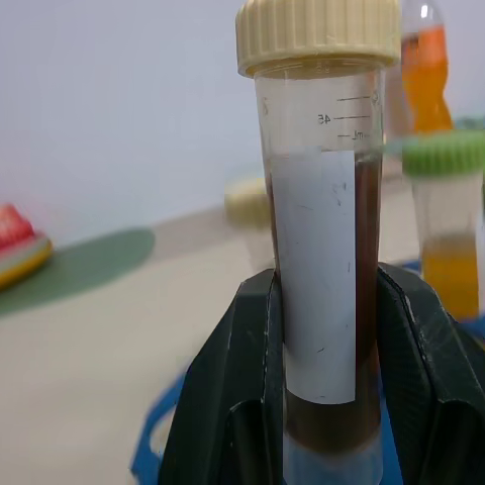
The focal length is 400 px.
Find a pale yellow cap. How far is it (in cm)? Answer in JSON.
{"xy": [276, 29], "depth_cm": 6.9}
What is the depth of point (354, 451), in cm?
9.7
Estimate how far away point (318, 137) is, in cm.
7.5
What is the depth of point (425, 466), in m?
0.064
